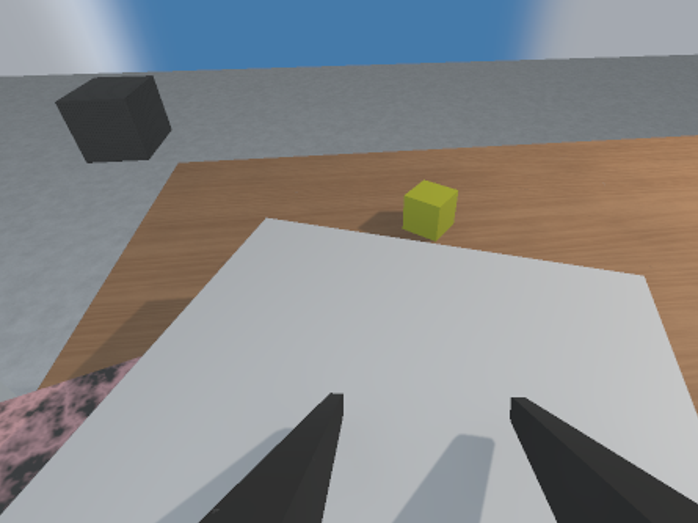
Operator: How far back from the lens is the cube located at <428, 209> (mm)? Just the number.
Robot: 255
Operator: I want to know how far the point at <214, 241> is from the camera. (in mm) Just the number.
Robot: 279
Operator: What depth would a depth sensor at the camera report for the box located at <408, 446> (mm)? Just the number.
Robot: 106
